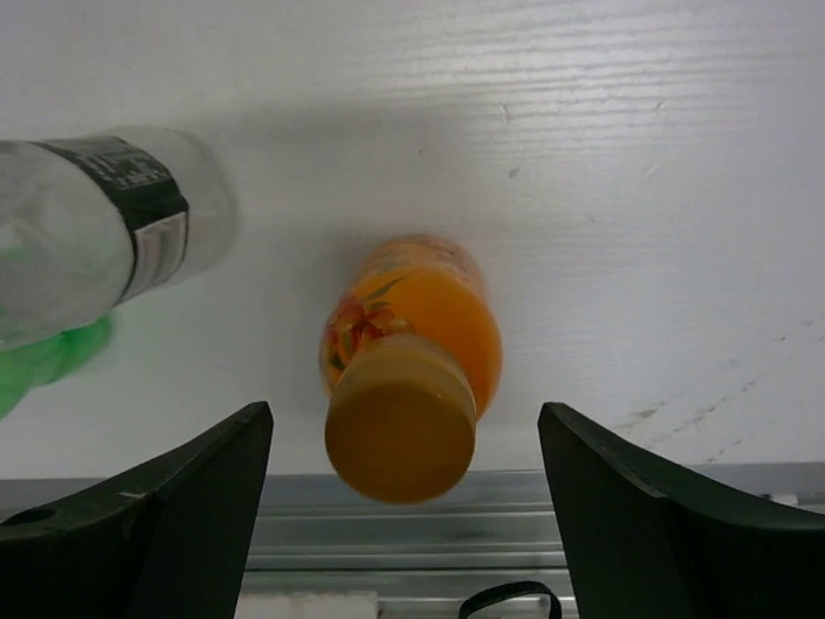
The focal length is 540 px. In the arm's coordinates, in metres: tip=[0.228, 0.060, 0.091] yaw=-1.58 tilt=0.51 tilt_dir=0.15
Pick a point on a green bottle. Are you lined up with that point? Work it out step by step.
Green bottle: pixel (2, 378)
Spot straight below the gripper: (403, 415)
Offset right in the image ≈ -0.148 m
Offset up in the image ≈ -0.006 m, ignoring height (the point only appears above the landing spot because of the viewpoint)
Image right, in the arm's axes = (cos(yaw), sin(yaw)) = (cos(-1.58), sin(-1.58)) = (-0.009, -1.000)
Image up, in the arm's axes = (-sin(yaw), cos(yaw)) = (1.000, -0.009)
Move = offset right × image right + offset up × image up = -0.148 × (-0.009, -1.000) + (-0.006) × (1.000, -0.009) = (-0.005, 0.148) m
Target = tip + move = (0.228, 0.060) + (-0.005, 0.148) = (0.223, 0.208) m
Distance to move = √((-0.005)² + 0.148²) = 0.148 m
Lined up (within 0.02 m)? 0.148 ≥ 0.02, so no
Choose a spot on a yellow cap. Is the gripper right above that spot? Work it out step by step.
Yellow cap: pixel (401, 412)
Spot straight below the gripper: (403, 415)
Offset right in the image ≈ 0.001 m
Offset up in the image ≈ 0.011 m
Image right, in the arm's axes = (cos(yaw), sin(yaw)) = (cos(-1.58), sin(-1.58)) = (-0.009, -1.000)
Image up, in the arm's axes = (-sin(yaw), cos(yaw)) = (1.000, -0.009)
Move = offset right × image right + offset up × image up = 0.001 × (-0.009, -1.000) + 0.011 × (1.000, -0.009) = (0.011, -0.001) m
Target = tip + move = (0.228, 0.060) + (0.011, -0.001) = (0.239, 0.059) m
Distance to move = √(0.011² + (-0.001)²) = 0.011 m
Lined up (within 0.02 m)? 0.011 < 0.02, so yes
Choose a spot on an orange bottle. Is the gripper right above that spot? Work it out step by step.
Orange bottle: pixel (411, 340)
Spot straight below the gripper: (403, 415)
Offset right in the image ≈ 0.002 m
Offset up in the image ≈ 0.020 m
Image right, in the arm's axes = (cos(yaw), sin(yaw)) = (cos(-1.58), sin(-1.58)) = (-0.009, -1.000)
Image up, in the arm's axes = (-sin(yaw), cos(yaw)) = (1.000, -0.009)
Move = offset right × image right + offset up × image up = 0.002 × (-0.009, -1.000) + 0.020 × (1.000, -0.009) = (0.020, -0.002) m
Target = tip + move = (0.228, 0.060) + (0.020, -0.002) = (0.248, 0.058) m
Distance to move = √(0.020² + (-0.002)²) = 0.02010 m
Lined up (within 0.02 m)? 0.02010 ≥ 0.02, so no
